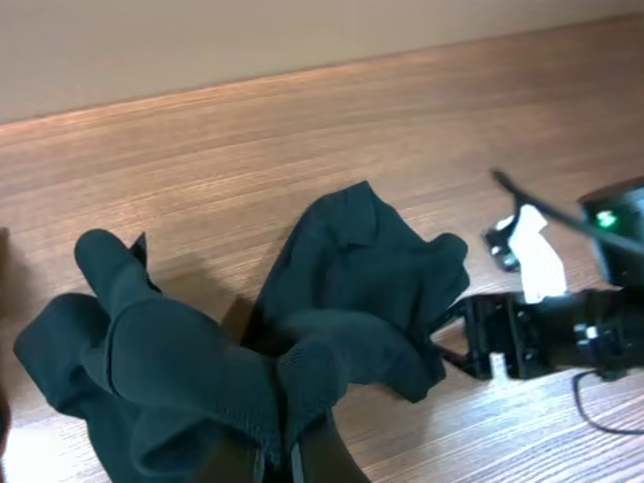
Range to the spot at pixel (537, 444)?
43.1 cm.
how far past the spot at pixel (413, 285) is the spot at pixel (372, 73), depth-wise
15.7 cm.
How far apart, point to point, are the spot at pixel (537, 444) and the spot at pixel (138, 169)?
49.6 cm.
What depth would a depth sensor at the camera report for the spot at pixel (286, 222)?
48.1 cm.
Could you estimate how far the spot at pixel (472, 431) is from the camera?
42.4 cm.
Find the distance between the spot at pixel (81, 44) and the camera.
42.2 cm.
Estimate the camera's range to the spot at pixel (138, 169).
47.2 cm.
